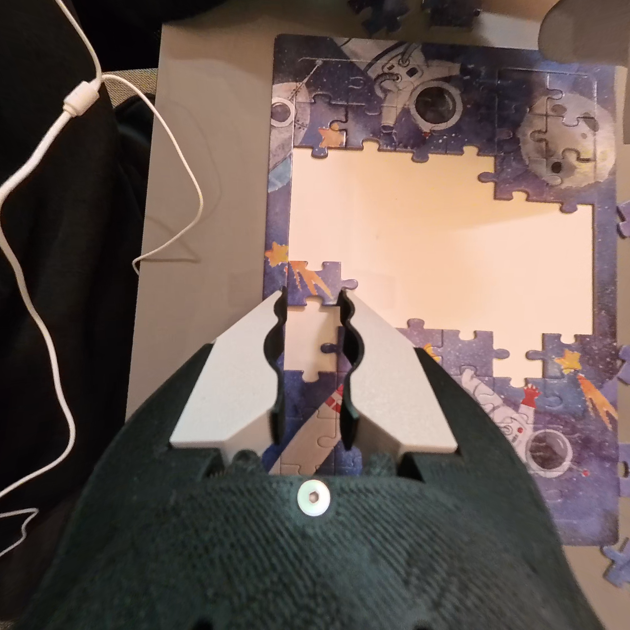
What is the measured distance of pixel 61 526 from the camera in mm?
190

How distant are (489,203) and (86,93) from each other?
0.210 m

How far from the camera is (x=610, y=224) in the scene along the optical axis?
165 mm

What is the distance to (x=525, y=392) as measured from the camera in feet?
0.523

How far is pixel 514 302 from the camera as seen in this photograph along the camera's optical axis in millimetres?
162

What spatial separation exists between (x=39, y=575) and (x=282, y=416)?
270mm

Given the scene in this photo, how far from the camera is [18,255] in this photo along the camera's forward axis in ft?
0.426

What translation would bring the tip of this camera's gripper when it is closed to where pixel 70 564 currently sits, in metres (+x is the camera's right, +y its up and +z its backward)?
(-0.041, -0.057, 0.108)

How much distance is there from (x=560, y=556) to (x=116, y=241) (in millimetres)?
215

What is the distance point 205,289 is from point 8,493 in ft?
0.540

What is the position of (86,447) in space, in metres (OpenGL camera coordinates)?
(-0.145, -0.084, -0.167)

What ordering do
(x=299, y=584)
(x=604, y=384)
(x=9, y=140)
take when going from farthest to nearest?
(x=604, y=384) → (x=9, y=140) → (x=299, y=584)

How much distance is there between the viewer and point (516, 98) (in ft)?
0.546

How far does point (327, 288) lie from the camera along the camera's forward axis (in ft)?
0.523

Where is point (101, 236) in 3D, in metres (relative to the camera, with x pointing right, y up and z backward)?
(-0.123, 0.045, -0.152)

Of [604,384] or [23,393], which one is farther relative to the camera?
[604,384]

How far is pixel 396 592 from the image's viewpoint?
3.9 centimetres

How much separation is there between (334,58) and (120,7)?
0.133 m

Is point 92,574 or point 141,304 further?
point 141,304

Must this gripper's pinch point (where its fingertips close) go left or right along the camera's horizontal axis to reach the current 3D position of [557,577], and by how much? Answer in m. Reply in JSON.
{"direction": "right", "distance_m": 0.040}

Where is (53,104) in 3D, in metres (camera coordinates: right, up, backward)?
(-0.133, 0.107, -0.134)

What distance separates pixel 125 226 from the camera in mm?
161

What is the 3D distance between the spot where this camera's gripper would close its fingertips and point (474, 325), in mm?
100

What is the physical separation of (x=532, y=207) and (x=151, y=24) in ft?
0.870

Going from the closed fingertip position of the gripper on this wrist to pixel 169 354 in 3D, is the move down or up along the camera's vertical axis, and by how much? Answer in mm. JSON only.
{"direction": "down", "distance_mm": 37}

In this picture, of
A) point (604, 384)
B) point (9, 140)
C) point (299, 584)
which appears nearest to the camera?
point (299, 584)

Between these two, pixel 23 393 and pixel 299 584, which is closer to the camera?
pixel 299 584
